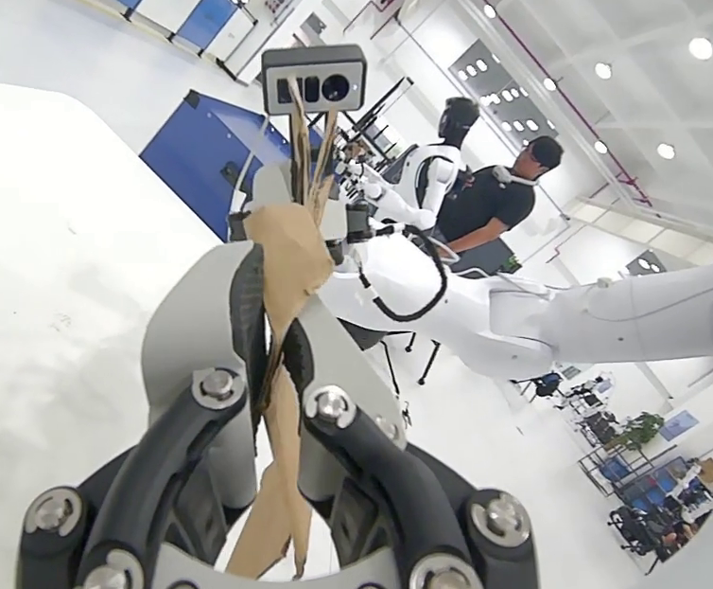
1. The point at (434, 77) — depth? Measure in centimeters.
711.2
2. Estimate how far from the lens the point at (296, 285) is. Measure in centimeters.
12.1
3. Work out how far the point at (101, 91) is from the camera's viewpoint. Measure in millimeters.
2606
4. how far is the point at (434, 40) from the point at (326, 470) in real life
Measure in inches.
325.3
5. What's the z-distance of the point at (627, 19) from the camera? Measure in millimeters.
5623
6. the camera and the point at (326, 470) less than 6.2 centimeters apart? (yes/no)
No
